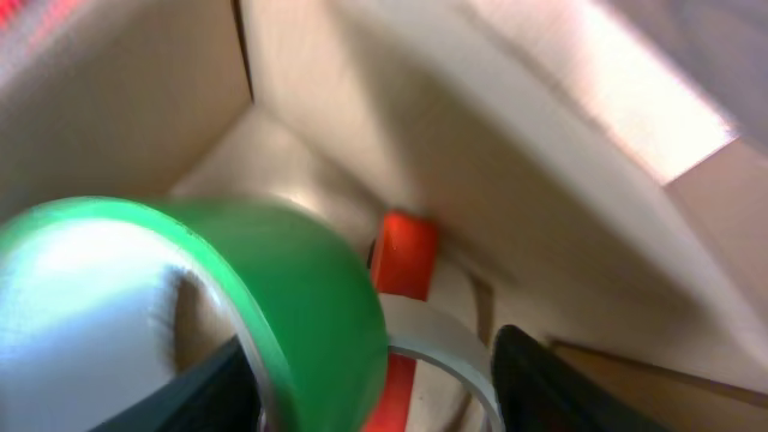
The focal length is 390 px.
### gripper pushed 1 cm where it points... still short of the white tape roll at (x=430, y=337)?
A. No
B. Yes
B. Yes

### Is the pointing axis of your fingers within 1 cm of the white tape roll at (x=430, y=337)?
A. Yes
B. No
B. No

